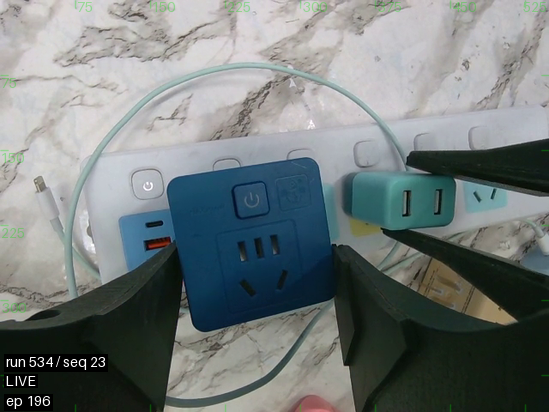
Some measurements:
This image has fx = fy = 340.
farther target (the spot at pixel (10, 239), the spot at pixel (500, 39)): spot at pixel (500, 39)
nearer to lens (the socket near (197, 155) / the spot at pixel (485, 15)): socket near (197, 155)
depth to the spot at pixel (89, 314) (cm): 7.5
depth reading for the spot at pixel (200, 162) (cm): 17.7
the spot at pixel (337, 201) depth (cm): 19.8
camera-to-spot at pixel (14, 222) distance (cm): 18.5
